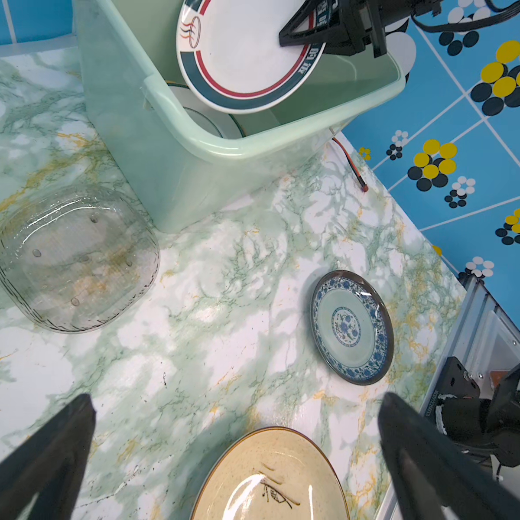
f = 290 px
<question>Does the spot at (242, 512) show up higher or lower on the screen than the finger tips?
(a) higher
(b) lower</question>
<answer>(b)</answer>
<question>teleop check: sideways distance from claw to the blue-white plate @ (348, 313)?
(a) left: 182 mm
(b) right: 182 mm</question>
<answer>(b)</answer>
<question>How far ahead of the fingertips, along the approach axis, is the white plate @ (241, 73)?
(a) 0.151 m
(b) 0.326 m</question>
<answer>(b)</answer>
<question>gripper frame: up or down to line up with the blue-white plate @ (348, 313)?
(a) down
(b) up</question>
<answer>(a)</answer>
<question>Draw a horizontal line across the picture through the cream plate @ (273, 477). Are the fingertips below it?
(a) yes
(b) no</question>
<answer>(b)</answer>
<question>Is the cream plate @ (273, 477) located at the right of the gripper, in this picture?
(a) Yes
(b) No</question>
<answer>(a)</answer>
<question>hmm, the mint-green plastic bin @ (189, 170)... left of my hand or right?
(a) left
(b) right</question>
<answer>(a)</answer>
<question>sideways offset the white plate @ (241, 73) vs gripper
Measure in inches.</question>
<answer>right: 0.5 in</answer>
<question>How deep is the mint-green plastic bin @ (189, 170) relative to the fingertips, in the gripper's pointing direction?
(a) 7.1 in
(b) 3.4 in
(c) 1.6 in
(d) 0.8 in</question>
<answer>(a)</answer>
